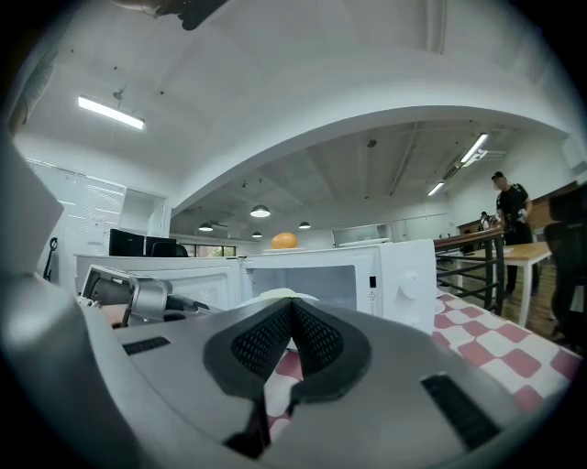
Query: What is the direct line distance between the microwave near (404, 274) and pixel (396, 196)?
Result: 22.1 ft
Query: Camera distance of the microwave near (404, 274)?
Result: 0.6 ft
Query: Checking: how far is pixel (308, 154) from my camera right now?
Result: 10.5 ft
